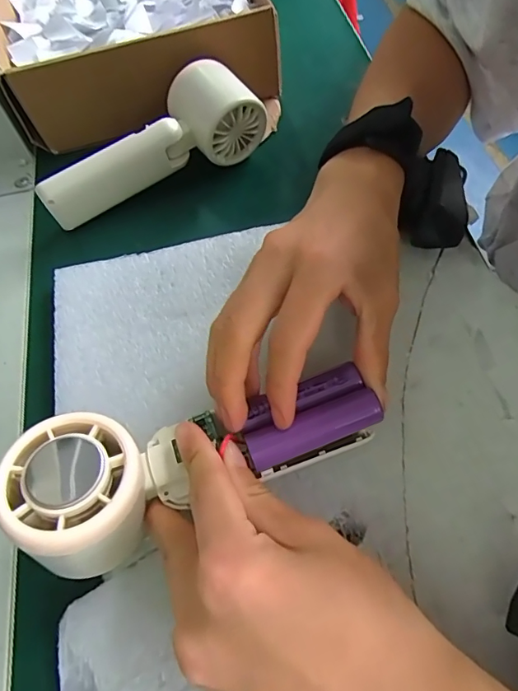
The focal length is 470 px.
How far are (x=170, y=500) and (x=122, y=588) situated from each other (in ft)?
0.16

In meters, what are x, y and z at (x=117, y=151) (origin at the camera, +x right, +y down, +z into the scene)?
(-0.094, -0.130, 0.312)

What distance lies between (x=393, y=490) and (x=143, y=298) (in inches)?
7.16

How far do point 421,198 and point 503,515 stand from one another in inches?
7.12

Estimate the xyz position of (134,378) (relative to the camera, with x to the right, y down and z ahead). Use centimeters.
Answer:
(-7.1, 1.8, 27.4)

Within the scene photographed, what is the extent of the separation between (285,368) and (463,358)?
0.391 feet

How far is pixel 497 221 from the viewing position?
359mm

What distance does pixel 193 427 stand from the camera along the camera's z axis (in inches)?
8.45

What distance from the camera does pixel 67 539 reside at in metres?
0.18

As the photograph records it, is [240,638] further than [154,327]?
No

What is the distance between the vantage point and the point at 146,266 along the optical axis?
30.8 cm

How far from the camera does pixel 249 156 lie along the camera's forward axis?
0.36 metres

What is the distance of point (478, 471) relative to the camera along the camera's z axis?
23.7 cm

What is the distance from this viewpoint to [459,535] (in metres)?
0.23

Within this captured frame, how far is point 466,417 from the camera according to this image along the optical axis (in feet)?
0.82

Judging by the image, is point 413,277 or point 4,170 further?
point 4,170

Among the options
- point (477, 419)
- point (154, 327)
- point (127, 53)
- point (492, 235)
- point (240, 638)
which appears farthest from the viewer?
point (492, 235)

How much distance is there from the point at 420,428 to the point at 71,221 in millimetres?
265

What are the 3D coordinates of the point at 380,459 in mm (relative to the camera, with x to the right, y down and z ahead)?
(63, 59, 246)

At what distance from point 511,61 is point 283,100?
0.18 m

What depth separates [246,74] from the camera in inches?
14.21

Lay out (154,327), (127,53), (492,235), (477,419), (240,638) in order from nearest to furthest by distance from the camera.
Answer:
(240,638), (477,419), (154,327), (127,53), (492,235)

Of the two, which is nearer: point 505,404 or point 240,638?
point 240,638
